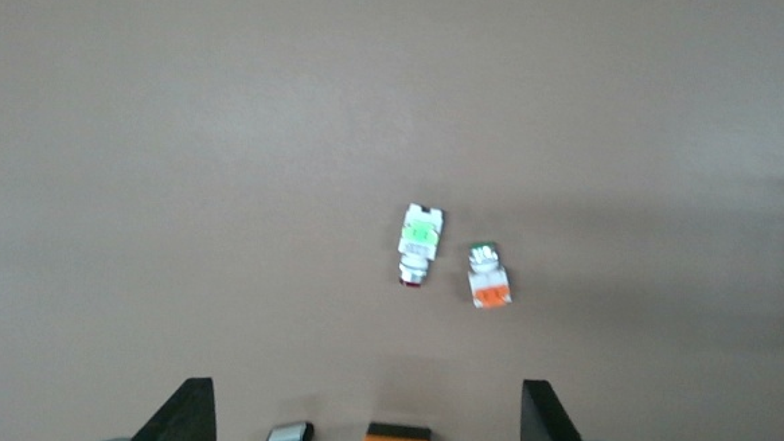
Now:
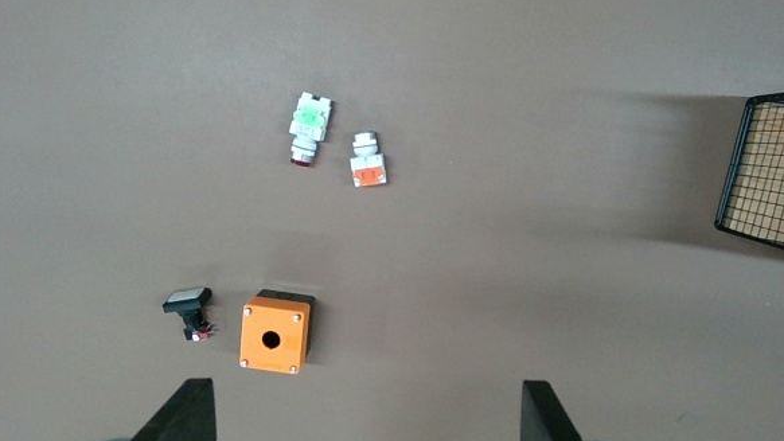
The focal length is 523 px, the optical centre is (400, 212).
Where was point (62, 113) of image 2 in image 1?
[148, 239]
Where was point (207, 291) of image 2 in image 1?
[310, 426]
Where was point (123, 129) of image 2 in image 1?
[212, 253]
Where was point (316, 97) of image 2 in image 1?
[426, 209]
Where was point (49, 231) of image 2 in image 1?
[136, 366]
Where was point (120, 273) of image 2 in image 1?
hidden
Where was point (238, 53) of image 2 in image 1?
[335, 164]
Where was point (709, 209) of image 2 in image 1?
out of view
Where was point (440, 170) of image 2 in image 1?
[570, 281]
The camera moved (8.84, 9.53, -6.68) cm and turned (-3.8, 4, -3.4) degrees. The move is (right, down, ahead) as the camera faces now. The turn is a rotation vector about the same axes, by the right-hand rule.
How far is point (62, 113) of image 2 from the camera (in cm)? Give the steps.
In image 1: (148, 239)
Lens distortion: small
Without the rotation = (148, 239) rotated by (3.8, -4, 3.4) degrees = (101, 188)
Disparity in y = 188 - 113 = 75 px
Pixels from centre = 188 - 212 = -24 px
Depth = (focal length * move down - pixels from centre * move ahead) / disparity = (523 * 9.53 - (-24) * (-6.68)) / 75 = (4984.19 - 160.32) / 75 = 4823.87 / 75 = 64.3 cm
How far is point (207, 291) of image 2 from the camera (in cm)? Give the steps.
In image 1: (310, 426)
Lens distortion: small
Without the rotation = (310, 426) rotated by (3.8, -4, 3.4) degrees = (263, 383)
Disparity in y = 383 - 291 = 92 px
Pixels from centre = 383 - 212 = 171 px
Depth = (focal length * move down - pixels from centre * move ahead) / disparity = (523 * 9.53 - 171 * (-6.68)) / 92 = (4984.19 - (-1142.28)) / 92 = 6126.47 / 92 = 66.6 cm
